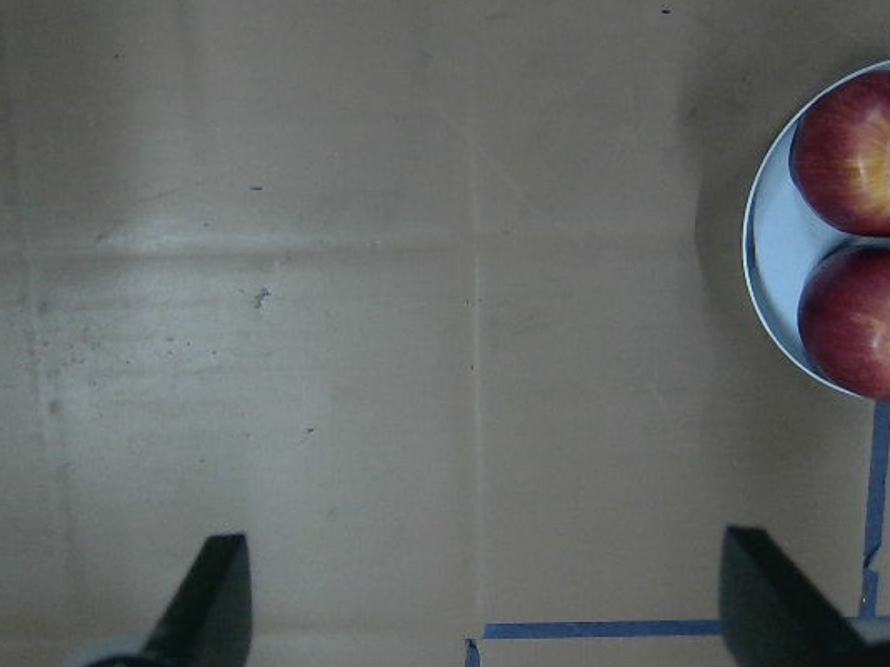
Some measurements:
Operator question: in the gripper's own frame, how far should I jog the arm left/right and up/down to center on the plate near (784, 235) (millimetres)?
178 mm right, 51 mm up

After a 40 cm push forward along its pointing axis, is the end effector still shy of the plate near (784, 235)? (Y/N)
N

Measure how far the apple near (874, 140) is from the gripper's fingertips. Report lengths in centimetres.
about 28.9 cm

